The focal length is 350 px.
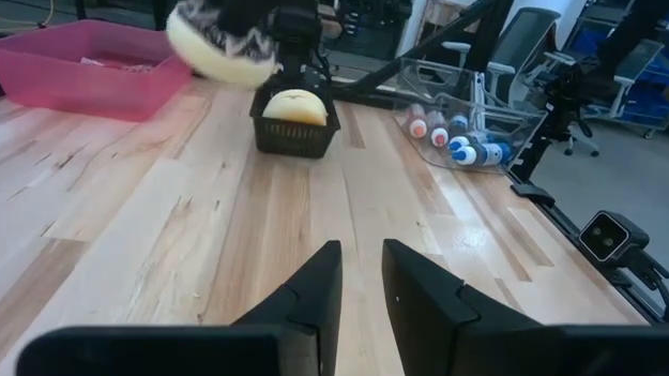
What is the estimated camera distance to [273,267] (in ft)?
0.956

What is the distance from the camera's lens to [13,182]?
1.034 ft

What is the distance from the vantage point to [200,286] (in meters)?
0.260

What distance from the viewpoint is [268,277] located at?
280 mm

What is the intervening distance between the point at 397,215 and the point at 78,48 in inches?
23.70

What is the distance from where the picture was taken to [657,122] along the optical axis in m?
4.239

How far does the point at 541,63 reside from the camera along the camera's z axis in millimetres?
4156

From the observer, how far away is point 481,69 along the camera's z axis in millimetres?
711

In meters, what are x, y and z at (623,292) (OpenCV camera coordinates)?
(0.296, 0.108, 0.351)

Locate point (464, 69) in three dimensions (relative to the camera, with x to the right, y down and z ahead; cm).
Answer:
(26.6, -24.4, 71.3)

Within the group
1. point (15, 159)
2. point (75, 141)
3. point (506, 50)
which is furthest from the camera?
point (506, 50)

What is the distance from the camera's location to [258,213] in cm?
34.9

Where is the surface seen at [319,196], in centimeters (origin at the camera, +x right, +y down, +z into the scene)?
(-1.7, 1.0, 39.7)

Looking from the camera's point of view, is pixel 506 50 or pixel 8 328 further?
pixel 506 50

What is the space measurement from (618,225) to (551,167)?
3.179 metres

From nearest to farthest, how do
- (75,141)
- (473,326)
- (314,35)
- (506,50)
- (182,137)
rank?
(473,326)
(75,141)
(182,137)
(314,35)
(506,50)

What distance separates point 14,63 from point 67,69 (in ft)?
0.190

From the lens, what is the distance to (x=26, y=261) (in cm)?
24.7

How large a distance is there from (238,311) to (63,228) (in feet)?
0.543

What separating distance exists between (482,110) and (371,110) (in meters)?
0.231

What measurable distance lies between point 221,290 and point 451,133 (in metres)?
0.438

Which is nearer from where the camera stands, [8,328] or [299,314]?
[299,314]

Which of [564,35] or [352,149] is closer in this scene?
[352,149]
